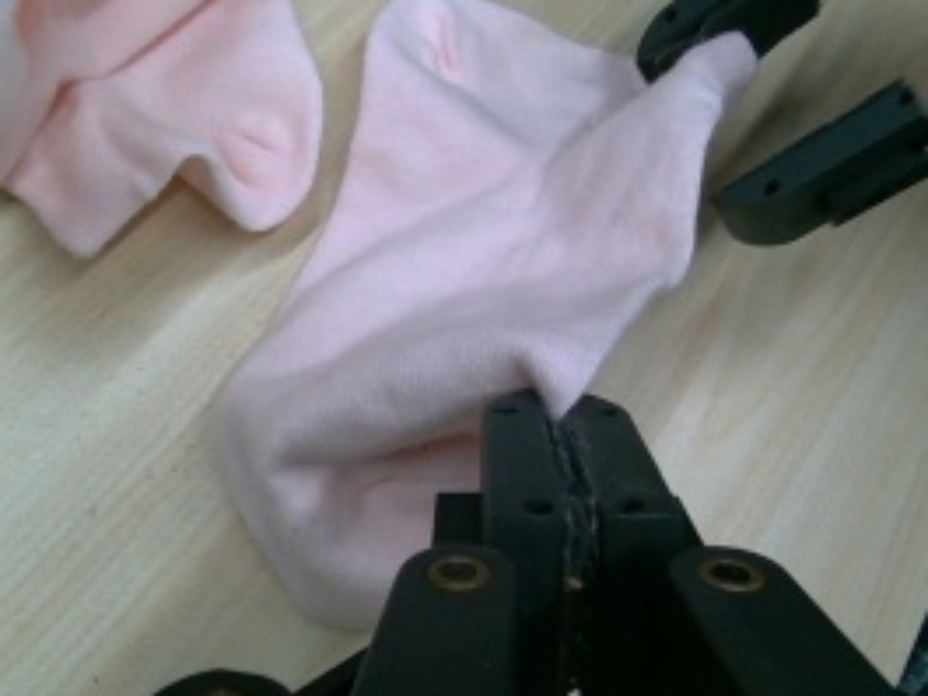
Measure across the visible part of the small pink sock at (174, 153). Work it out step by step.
True size ~ 6.3 cm
Endpoints: (50, 230), (313, 69)
Size in pixels = sqrt((313 - 50)**2 + (230 - 69)**2) = 308 px
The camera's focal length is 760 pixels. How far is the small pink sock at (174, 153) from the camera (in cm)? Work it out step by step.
Depth = focal length * true size / size in pixels = 760 * 6.3 / 308 = 15.5 cm
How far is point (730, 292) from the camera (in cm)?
18.7
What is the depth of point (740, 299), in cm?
18.8
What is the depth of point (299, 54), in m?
0.163
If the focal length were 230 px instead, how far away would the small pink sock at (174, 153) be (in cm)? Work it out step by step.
Depth = focal length * true size / size in pixels = 230 * 6.3 / 308 = 4.7 cm
